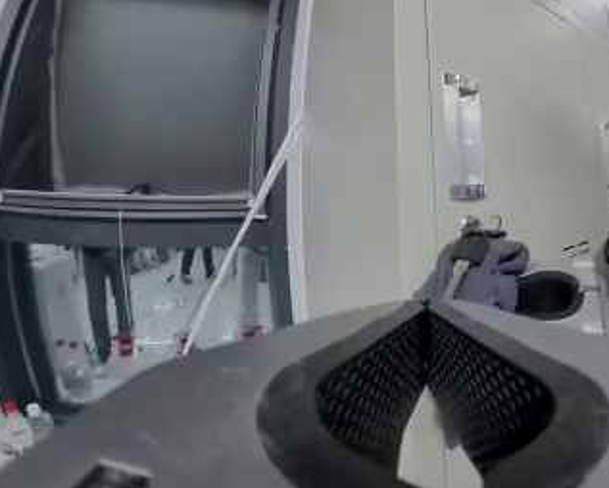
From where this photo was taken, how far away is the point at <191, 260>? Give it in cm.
94.3
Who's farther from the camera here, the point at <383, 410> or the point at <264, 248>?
point at <264, 248>
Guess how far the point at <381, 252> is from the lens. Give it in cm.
23.4
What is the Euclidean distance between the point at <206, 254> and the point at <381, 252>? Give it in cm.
79.2
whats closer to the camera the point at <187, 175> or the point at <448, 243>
point at <448, 243>
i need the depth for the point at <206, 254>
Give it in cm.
94.3
